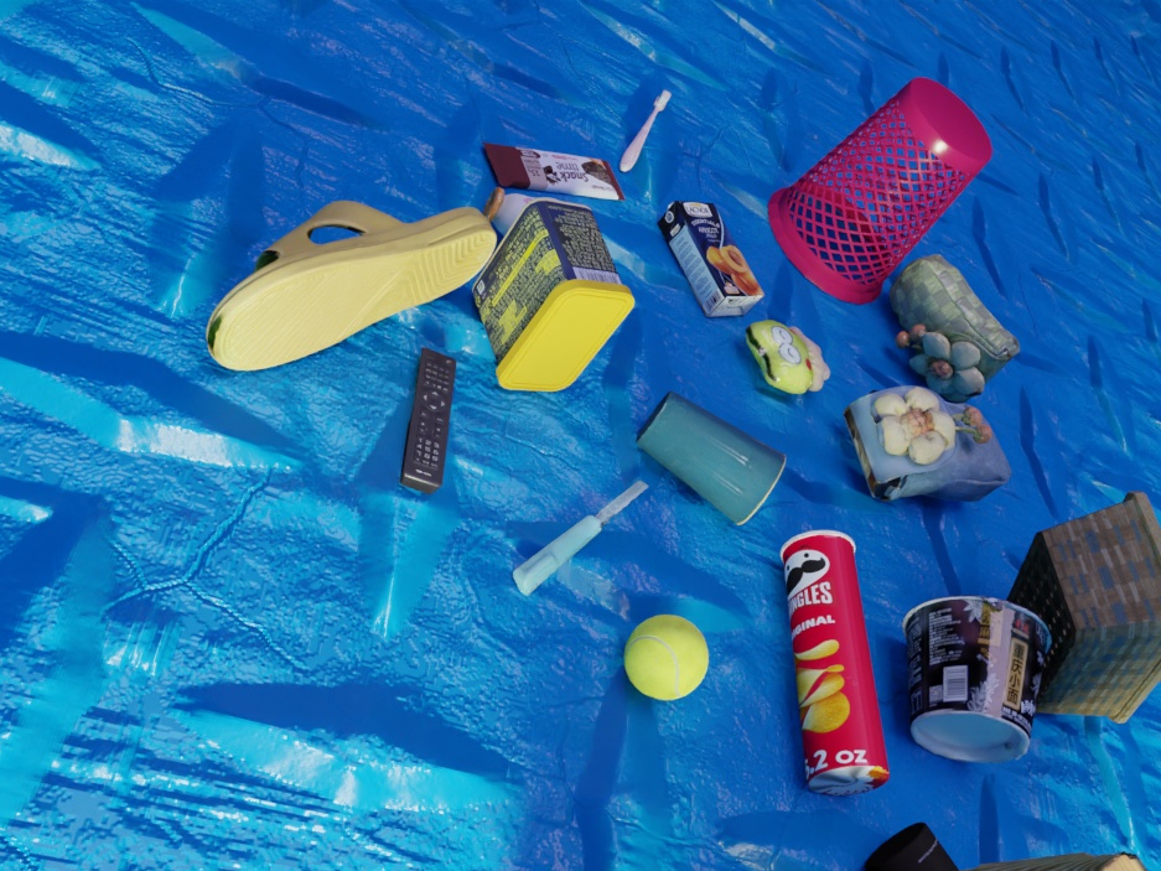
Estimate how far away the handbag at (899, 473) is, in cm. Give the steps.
Edges: (852, 444), (1000, 445)
Actual size ≈ 15.8 cm
Size in the image = √((1000 − 852)² + (445 − 444)²) = 148 px
Focal length ≈ 1140 px
Distance from the camera = focal length × actual size ÷ size in the image = 1140 × 15.8 ÷ 148 = 121.7 cm
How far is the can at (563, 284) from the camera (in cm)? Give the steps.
Edges: (553, 200), (553, 392)
Actual size ≈ 16.5 cm
Size in the image = 392 − 200 = 192 px
Distance from the camera = focal length × actual size ÷ size in the image = 1140 × 16.5 ÷ 192 = 98.0 cm
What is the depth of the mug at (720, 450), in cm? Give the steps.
Edges: (649, 417), (768, 496)
Actual size ≈ 13.0 cm
Size in the image = √((768 − 649)² + (496 − 417)²) = 143 px
Distance from the camera = focal length × actual size ÷ size in the image = 1140 × 13.0 ÷ 143 = 103.6 cm
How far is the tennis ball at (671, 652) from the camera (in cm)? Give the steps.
Edges: (666, 614), (666, 701)
Actual size ≈ 6.8 cm
Size in the image = 701 − 614 = 87 px
Distance from the camera = focal length × actual size ÷ size in the image = 1140 × 6.8 ÷ 87 = 89.1 cm
